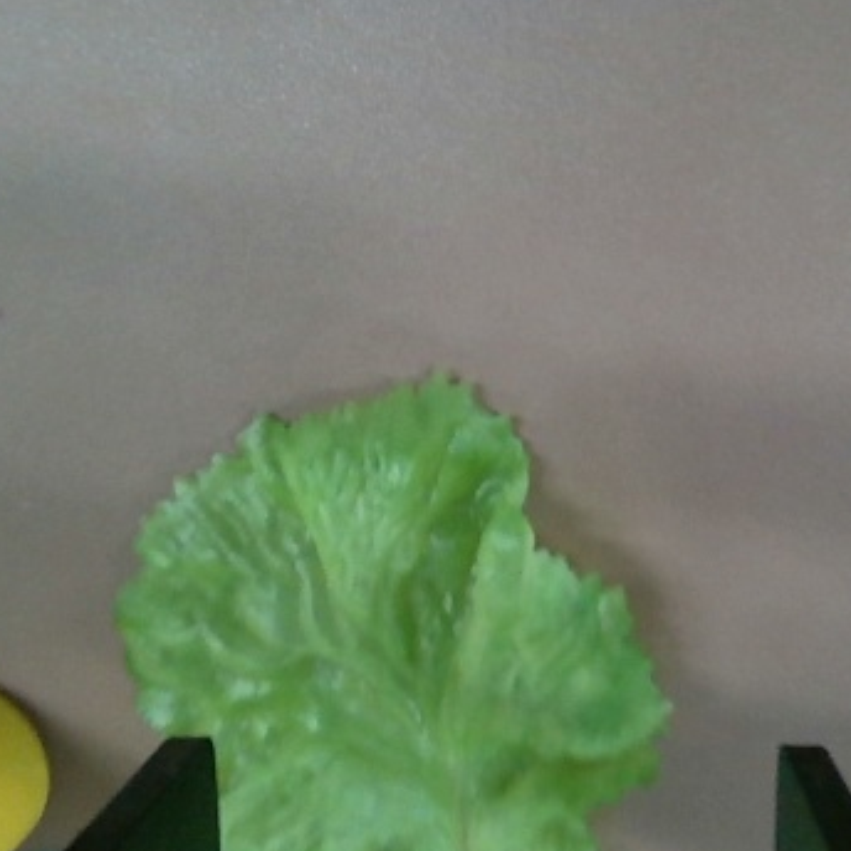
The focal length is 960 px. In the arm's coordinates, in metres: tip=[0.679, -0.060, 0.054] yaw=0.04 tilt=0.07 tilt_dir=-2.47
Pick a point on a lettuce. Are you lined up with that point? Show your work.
Lettuce: pixel (421, 698)
Spot straight below the gripper: (522, 682)
Error right in the picture ≈ -0.022 m
Error up in the picture ≈ -0.007 m
Picture right, in the arm's axes = (cos(yaw), sin(yaw)) = (cos(0.04), sin(0.04)) = (0.999, 0.040)
Picture up, in the arm's axes = (-sin(yaw), cos(yaw)) = (-0.040, 0.999)
Move = error right * picture right + error up * picture up = -0.022 * (0.999, 0.040) + (-0.007) * (-0.040, 0.999) = (-0.022, -0.008) m
New position = tip + move = (0.679, -0.060) + (-0.022, -0.008) = (0.657, -0.068) m
Length of the move = sqrt((-0.022)^2 + (-0.008)^2) = 0.023 m
Lined up (within 0.02 m)? 0.023 >= 0.02, so no
